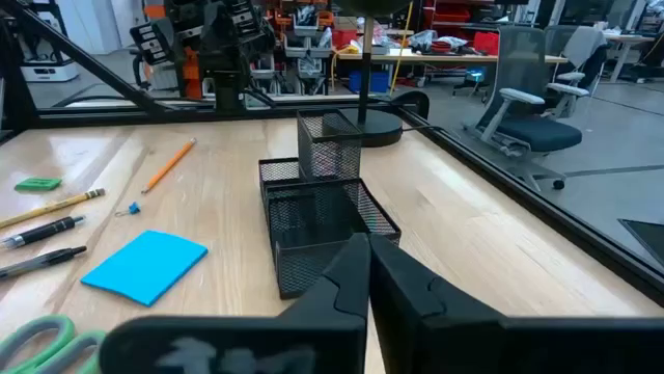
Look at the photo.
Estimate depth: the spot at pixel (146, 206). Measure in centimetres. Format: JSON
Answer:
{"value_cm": 39.8}
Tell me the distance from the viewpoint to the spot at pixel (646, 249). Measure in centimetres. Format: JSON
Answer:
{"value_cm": 171.8}
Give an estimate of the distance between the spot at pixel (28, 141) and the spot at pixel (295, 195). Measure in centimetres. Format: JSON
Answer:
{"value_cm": 51.7}
